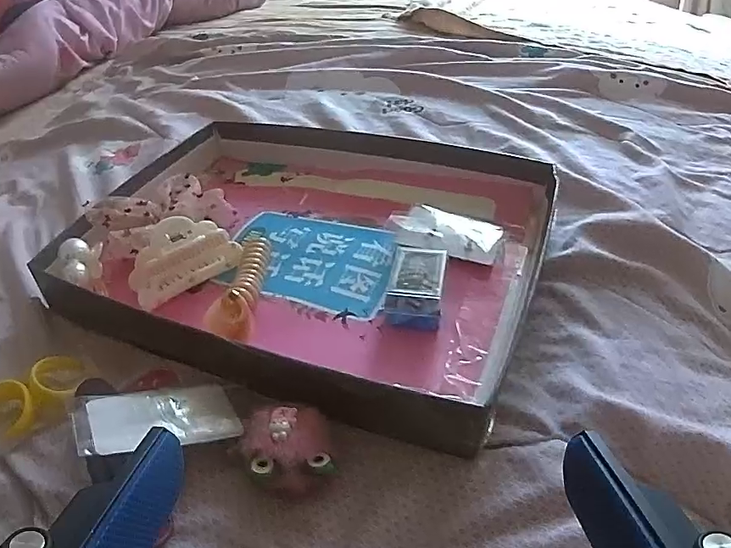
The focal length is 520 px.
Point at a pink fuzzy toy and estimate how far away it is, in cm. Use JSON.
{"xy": [285, 443], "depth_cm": 20.5}
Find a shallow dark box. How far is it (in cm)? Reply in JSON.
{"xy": [445, 423], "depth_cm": 21.4}
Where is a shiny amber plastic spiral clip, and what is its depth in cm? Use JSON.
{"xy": [229, 316], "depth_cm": 28.2}
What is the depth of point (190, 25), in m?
1.092
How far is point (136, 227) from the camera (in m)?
0.319
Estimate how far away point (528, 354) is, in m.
0.272
